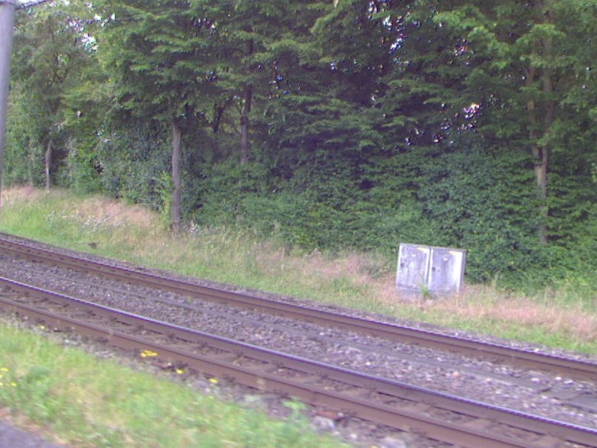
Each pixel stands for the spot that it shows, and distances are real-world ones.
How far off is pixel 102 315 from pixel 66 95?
25.2 meters

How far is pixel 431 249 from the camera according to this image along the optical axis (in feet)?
55.4

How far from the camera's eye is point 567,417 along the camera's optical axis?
23.7ft

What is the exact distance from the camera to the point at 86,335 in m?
8.42

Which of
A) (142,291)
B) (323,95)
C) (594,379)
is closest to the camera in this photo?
(594,379)

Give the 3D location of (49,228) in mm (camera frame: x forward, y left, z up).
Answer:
(26386, 8866, -172)

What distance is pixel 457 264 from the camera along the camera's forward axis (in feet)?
54.2

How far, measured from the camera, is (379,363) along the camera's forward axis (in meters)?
8.97

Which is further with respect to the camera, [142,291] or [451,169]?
[451,169]

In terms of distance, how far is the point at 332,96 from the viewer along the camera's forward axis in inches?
763

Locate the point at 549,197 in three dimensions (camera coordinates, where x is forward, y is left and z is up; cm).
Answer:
(1981, -685, 67)

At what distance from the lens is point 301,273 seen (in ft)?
61.0

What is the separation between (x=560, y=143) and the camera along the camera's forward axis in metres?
16.7

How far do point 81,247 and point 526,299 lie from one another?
1363 cm

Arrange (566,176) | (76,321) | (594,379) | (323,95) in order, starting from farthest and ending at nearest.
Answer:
1. (323,95)
2. (566,176)
3. (76,321)
4. (594,379)

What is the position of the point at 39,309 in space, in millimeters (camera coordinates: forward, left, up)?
(10999, 3861, -1231)

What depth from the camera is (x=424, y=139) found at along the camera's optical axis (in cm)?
2134

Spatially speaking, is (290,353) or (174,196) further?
(174,196)

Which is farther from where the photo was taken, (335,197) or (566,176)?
(335,197)

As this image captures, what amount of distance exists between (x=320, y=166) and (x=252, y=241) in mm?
3401

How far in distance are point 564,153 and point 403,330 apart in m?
7.17

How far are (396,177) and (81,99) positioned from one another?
1581 cm

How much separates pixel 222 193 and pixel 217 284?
7.71m
